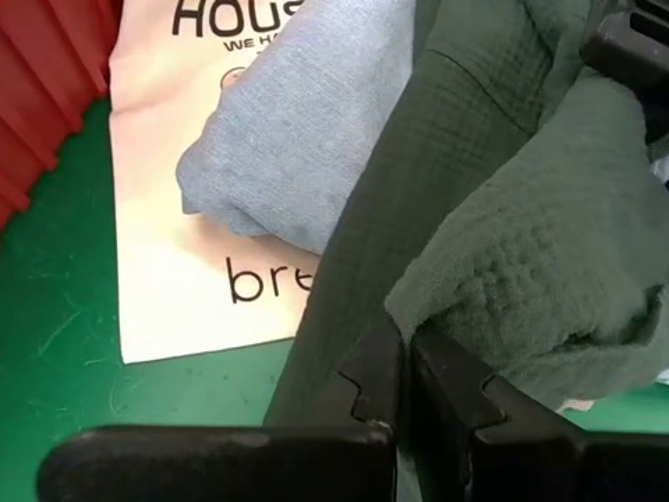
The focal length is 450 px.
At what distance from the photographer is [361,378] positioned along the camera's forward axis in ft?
0.23

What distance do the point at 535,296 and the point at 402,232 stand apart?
125 mm

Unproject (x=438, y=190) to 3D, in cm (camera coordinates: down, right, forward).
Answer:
(-3.2, 5.5, 23.9)

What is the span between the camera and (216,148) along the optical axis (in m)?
0.25

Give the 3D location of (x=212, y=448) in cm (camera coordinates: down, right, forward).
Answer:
(1.5, -0.9, 3.5)

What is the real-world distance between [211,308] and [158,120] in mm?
142

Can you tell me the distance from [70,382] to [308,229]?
6.40 inches

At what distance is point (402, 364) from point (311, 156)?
197mm

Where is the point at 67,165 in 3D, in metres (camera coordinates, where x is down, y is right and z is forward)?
(-0.057, -0.178, 0.304)

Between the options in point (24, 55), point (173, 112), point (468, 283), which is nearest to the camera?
point (468, 283)

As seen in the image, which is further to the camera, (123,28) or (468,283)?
(123,28)

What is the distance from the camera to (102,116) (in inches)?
12.54

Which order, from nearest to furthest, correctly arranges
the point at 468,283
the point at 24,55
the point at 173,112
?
1. the point at 468,283
2. the point at 24,55
3. the point at 173,112

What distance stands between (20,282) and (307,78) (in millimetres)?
213

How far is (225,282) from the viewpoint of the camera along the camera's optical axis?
11.22 inches

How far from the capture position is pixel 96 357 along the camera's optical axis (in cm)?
26.5

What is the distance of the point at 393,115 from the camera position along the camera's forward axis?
26.1 centimetres

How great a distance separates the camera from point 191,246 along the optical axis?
0.29 meters

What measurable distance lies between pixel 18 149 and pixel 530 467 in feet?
1.05

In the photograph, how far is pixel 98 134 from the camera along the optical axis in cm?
31.4

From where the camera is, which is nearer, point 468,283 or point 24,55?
point 468,283

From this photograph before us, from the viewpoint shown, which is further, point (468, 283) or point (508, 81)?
point (508, 81)

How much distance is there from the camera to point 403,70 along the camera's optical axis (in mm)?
279
